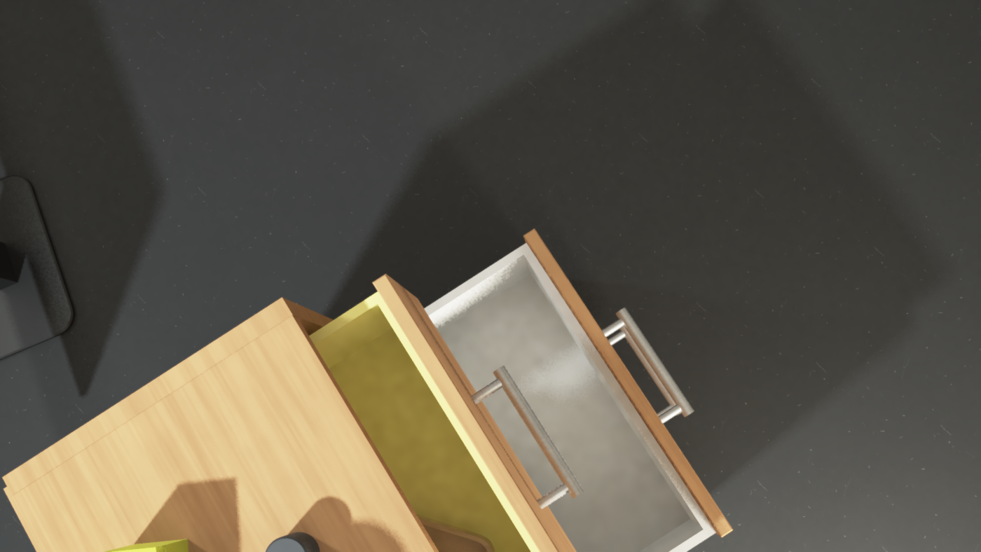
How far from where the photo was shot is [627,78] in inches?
52.09

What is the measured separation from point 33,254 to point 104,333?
0.451 feet

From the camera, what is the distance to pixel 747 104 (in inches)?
51.35

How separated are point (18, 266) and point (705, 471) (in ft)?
2.920

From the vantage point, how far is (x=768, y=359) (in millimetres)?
1258

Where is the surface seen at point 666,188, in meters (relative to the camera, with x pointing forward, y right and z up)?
(1.299, 0.214, 0.107)

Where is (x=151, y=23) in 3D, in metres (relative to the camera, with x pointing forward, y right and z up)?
(1.393, -0.443, 0.330)

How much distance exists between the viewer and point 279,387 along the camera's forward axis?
0.772 metres

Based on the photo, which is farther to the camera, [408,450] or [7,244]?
[7,244]

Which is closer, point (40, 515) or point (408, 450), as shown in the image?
point (40, 515)

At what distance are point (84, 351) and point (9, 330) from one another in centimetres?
9.9

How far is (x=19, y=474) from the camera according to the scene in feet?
2.560

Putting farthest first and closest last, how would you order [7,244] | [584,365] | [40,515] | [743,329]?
1. [7,244]
2. [743,329]
3. [584,365]
4. [40,515]

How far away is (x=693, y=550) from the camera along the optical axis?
1.234 metres

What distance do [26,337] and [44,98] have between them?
0.315 meters

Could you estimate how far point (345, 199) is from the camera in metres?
1.334

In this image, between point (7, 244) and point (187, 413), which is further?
point (7, 244)

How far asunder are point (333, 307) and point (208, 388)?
540 millimetres

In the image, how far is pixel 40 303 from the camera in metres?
1.340

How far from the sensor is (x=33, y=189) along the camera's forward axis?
1.371m

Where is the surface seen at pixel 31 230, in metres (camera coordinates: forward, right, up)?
(1.355, -0.584, 0.058)

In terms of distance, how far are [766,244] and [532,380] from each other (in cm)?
37.2

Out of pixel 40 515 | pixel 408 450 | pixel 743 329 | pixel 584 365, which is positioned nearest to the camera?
pixel 40 515
